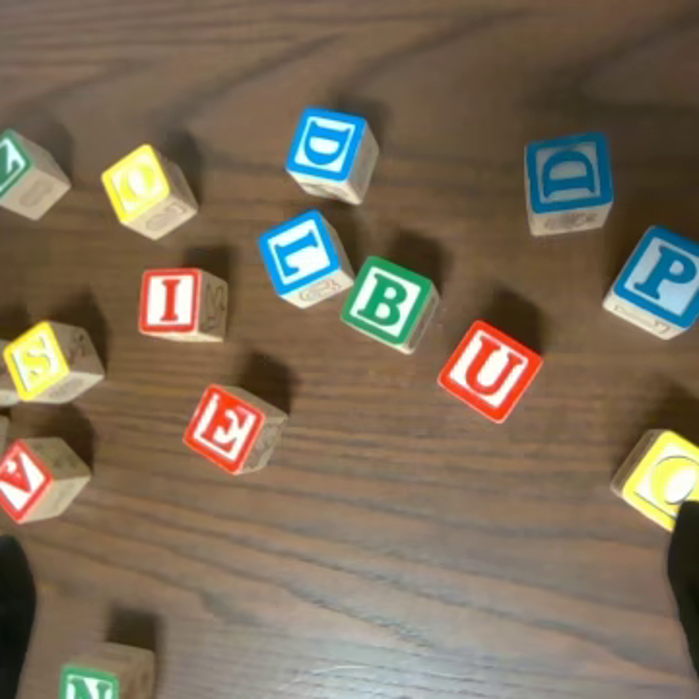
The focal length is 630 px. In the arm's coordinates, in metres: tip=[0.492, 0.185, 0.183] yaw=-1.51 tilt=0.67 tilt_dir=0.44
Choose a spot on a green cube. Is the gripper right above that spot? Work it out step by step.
Green cube: pixel (391, 301)
Spot straight below the gripper: (454, 505)
Error right in the image ≈ -0.020 m
Error up in the image ≈ 0.082 m
Image right, in the arm's axes = (cos(yaw), sin(yaw)) = (cos(-1.51), sin(-1.51)) = (0.061, -0.998)
Image up, in the arm's axes = (-sin(yaw), cos(yaw)) = (0.998, 0.061)
Move = error right * image right + error up * image up = -0.020 * (0.061, -0.998) + 0.082 * (0.998, 0.061) = (0.081, 0.025) m
New position = tip + move = (0.492, 0.185) + (0.081, 0.025) = (0.573, 0.210) m
Distance to move = sqrt(0.081^2 + 0.025^2) = 0.085 m
Lined up (within 0.02 m)? 0.085 >= 0.02, so no
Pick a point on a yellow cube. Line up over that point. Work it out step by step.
Yellow cube: pixel (668, 474)
Spot straight below the gripper: (454, 505)
Error right in the image ≈ 0.079 m
Error up in the image ≈ 0.013 m
Image right, in the arm's axes = (cos(yaw), sin(yaw)) = (cos(-1.51), sin(-1.51)) = (0.061, -0.998)
Image up, in the arm's axes = (-sin(yaw), cos(yaw)) = (0.998, 0.061)
Move = error right * image right + error up * image up = 0.079 * (0.061, -0.998) + 0.013 * (0.998, 0.061) = (0.018, -0.078) m
New position = tip + move = (0.492, 0.185) + (0.018, -0.078) = (0.510, 0.107) m
Distance to move = sqrt(0.018^2 + (-0.078)^2) = 0.080 m
Lined up before the move (within 0.02 m)? 0.080 >= 0.02, so no
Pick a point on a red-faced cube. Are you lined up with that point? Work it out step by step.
Red-faced cube: pixel (490, 369)
Spot straight below the gripper: (454, 505)
Error right in the image ≈ 0.018 m
Error up in the image ≈ 0.053 m
Image right, in the arm's axes = (cos(yaw), sin(yaw)) = (cos(-1.51), sin(-1.51)) = (0.061, -0.998)
Image up, in the arm's axes = (-sin(yaw), cos(yaw)) = (0.998, 0.061)
Move = error right * image right + error up * image up = 0.018 * (0.061, -0.998) + 0.053 * (0.998, 0.061) = (0.054, -0.015) m
New position = tip + move = (0.492, 0.185) + (0.054, -0.015) = (0.546, 0.170) m
Distance to move = sqrt(0.054^2 + (-0.015)^2) = 0.056 m
Lined up (within 0.02 m)? 0.056 >= 0.02, so no
